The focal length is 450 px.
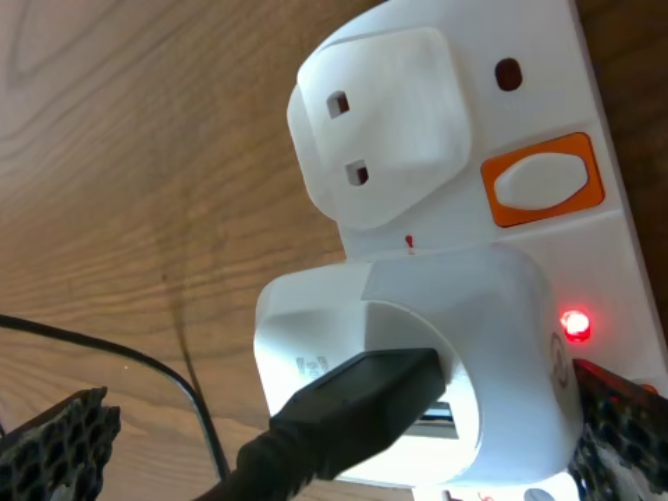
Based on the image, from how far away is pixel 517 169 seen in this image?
0.097 meters

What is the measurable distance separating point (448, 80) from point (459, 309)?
0.051m

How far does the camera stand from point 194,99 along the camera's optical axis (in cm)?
18.8

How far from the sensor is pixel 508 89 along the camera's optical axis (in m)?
0.095

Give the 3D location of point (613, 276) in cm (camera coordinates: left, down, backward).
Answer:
(-5.7, 0.5, -9.5)

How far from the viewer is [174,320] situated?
0.229 meters

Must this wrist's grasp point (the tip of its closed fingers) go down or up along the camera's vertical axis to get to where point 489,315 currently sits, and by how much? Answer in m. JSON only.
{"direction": "up", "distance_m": 0.024}

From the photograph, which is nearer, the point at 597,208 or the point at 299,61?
the point at 597,208

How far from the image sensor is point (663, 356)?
0.314 ft

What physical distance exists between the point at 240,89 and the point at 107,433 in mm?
127

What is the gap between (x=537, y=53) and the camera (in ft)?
0.305

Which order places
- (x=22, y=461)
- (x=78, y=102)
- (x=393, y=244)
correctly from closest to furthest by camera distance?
(x=22, y=461) → (x=393, y=244) → (x=78, y=102)

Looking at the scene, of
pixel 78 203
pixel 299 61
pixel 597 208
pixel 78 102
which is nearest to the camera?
pixel 597 208

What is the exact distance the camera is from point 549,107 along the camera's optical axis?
0.094m

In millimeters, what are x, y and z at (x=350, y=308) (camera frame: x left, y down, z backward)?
(-3, 11, -87)

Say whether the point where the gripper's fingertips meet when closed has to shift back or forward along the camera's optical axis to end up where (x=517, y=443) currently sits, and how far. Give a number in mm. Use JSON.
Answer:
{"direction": "back", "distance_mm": 19}

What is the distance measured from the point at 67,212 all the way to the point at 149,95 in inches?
4.66

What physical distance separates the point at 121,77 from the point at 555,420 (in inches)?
9.00

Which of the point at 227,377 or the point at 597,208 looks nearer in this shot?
the point at 597,208

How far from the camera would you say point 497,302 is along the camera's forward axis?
0.250 ft

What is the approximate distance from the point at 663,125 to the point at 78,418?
0.137 metres

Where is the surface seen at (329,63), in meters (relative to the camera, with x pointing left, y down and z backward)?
(0.001, -0.048, -0.115)

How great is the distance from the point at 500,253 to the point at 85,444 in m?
0.089

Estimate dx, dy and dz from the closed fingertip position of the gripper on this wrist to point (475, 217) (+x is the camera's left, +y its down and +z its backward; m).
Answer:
(-0.036, -0.042, -0.008)

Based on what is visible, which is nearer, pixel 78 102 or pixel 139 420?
pixel 78 102

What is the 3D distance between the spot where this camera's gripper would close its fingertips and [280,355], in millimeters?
15

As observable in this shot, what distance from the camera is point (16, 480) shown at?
6.8 cm
